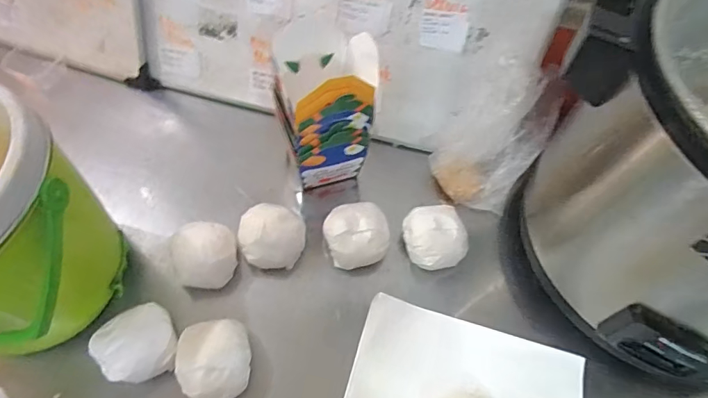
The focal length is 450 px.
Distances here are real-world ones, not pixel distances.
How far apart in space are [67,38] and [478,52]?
650mm

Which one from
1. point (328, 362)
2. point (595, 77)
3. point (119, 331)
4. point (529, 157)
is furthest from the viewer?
point (529, 157)

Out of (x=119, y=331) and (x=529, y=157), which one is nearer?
(x=119, y=331)

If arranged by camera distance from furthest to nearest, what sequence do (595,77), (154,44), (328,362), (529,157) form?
(154,44) → (529,157) → (328,362) → (595,77)

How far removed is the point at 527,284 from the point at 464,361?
145 millimetres

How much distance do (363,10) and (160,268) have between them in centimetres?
43.4

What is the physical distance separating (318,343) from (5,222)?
34.7 cm

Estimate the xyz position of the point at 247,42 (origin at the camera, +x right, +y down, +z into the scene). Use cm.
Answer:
(-15.9, -23.3, 66.9)

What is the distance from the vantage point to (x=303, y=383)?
53.3 centimetres

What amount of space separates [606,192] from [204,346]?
18.53 inches

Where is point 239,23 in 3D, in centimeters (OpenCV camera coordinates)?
(-16.6, -25.4, 64.9)

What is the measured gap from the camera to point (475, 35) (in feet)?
1.94

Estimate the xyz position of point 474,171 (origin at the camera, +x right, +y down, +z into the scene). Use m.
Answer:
(0.172, -0.039, 0.643)

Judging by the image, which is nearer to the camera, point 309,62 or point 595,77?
point 595,77

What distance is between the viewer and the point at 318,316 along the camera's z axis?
57.6 cm

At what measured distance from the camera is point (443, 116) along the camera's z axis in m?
0.65

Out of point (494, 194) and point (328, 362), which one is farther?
point (494, 194)

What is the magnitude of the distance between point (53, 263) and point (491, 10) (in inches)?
22.02

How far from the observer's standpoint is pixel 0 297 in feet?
1.29

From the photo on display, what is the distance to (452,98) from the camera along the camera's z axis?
641 millimetres

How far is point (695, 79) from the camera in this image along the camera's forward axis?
0.57m

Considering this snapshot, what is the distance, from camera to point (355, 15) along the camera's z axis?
601 mm

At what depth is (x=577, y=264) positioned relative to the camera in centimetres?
57.1
